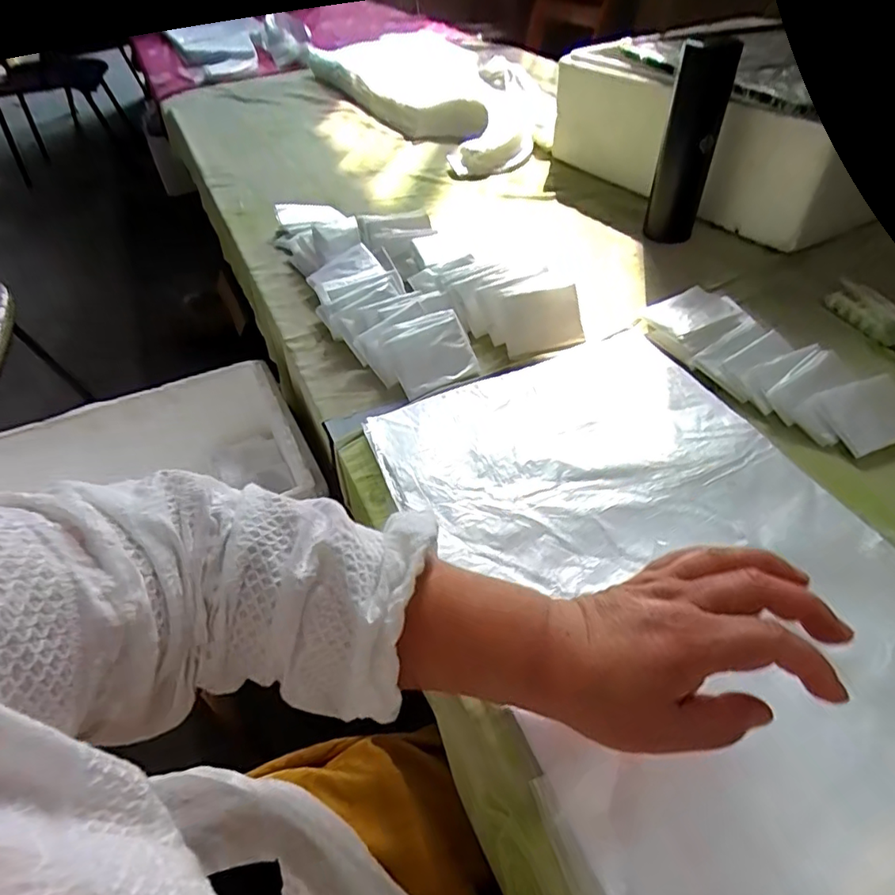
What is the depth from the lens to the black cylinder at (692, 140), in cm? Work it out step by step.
Edge pixels: (715, 37), (664, 243)
True span across the line of sight ≈ 26.4 cm
Span in pixels = √((715 - 664)² + (243 - 37)²) = 212 px
Focal length ≈ 560 px
Depth = focal length × true span / span in pixels = 560 × 26.4 / 212 = 69.7 cm
